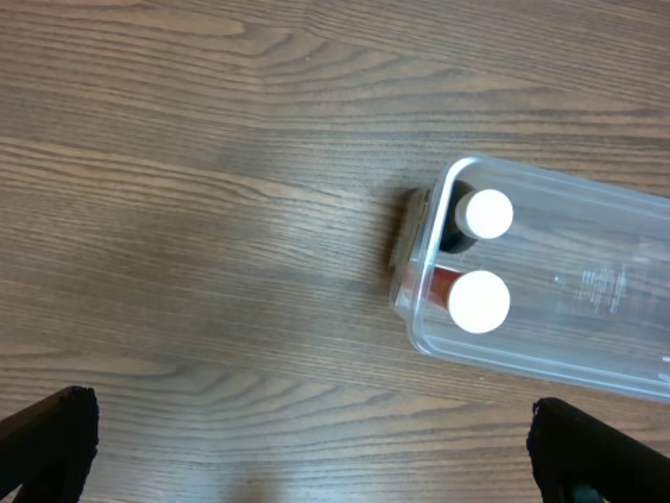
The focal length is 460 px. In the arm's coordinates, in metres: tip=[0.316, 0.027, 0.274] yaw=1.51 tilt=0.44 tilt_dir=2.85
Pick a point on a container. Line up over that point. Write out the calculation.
Container: at (624, 264)
Spot straight below the gripper: (274, 283)
Error right in the image ~ 0.316 m
Error up in the image ~ 0.015 m
Image right, in the arm's axes = (cos(yaw), sin(yaw)) = (cos(1.51), sin(1.51)) = (0.061, 0.998)
Image up, in the arm's axes = (-sin(yaw), cos(yaw)) = (-0.998, 0.061)
Move = error right * image right + error up * image up = 0.316 * (0.061, 0.998) + 0.015 * (-0.998, 0.061) = (0.004, 0.316) m
Goal = tip + move = (0.316, 0.027) + (0.004, 0.316) = (0.320, 0.343) m
Length of the move = sqrt(0.004**2 + 0.316**2) = 0.316 m
Lined up before moving (within 0.02 m)? 0.316 >= 0.02, so no
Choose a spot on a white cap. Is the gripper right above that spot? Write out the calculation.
White cap: at (479, 302)
Spot straight below the gripper: (274, 283)
Error right in the image ~ 0.109 m
Error up in the image ~ 0.003 m
Image right, in the arm's axes = (cos(yaw), sin(yaw)) = (cos(1.51), sin(1.51)) = (0.061, 0.998)
Image up, in the arm's axes = (-sin(yaw), cos(yaw)) = (-0.998, 0.061)
Move = error right * image right + error up * image up = 0.109 * (0.061, 0.998) + 0.003 * (-0.998, 0.061) = (0.004, 0.109) m
Goal = tip + move = (0.316, 0.027) + (0.004, 0.109) = (0.320, 0.136) m
Length of the move = sqrt(0.004**2 + 0.109**2) = 0.109 m
Lined up (within 0.02 m)? 0.109 >= 0.02, so no
